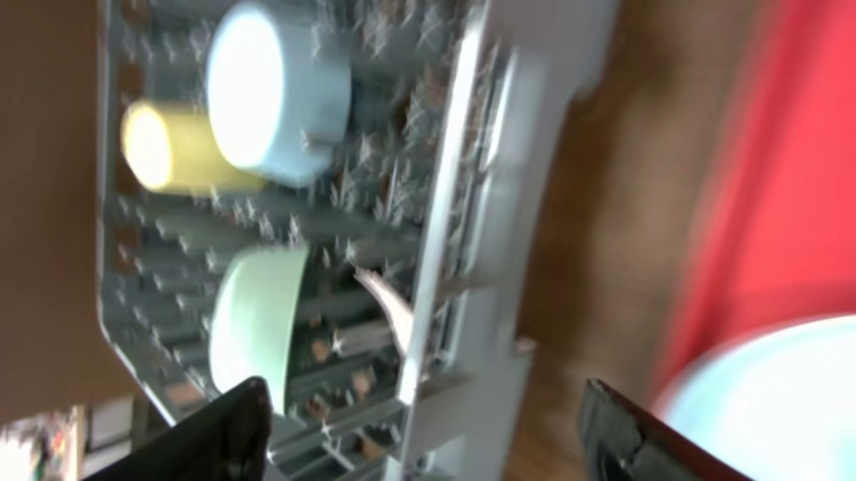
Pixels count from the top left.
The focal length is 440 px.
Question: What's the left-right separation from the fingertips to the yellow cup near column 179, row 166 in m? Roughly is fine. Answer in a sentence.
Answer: In the left-right direction, the yellow cup near column 179, row 166 is displaced from the claw by 0.18 meters left.

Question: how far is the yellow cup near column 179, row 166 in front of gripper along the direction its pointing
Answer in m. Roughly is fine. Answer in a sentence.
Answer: The yellow cup near column 179, row 166 lies ahead of the gripper tips, along the gripper axis, by 0.23 meters.

